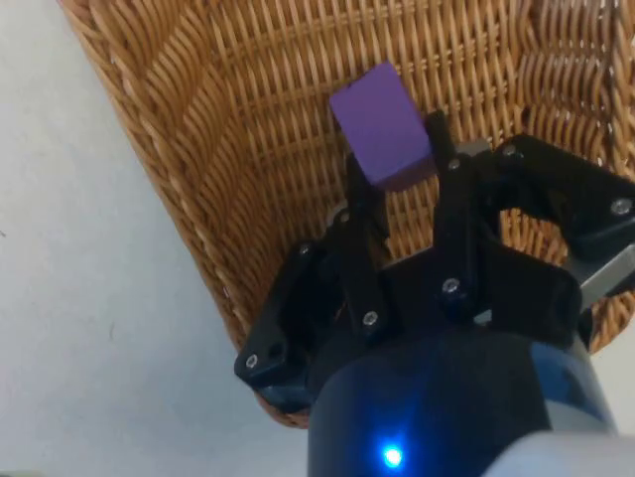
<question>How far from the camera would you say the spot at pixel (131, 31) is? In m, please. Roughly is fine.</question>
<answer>approx. 0.20 m</answer>
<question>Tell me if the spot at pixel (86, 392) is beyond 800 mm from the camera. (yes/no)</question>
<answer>no</answer>
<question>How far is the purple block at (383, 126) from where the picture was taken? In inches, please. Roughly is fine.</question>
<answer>approx. 9 in</answer>
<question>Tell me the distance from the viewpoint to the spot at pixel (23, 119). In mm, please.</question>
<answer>approx. 281 mm</answer>
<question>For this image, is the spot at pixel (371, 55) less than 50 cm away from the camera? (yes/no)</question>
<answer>yes</answer>
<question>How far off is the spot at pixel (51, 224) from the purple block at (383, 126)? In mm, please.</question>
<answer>approx. 187 mm</answer>
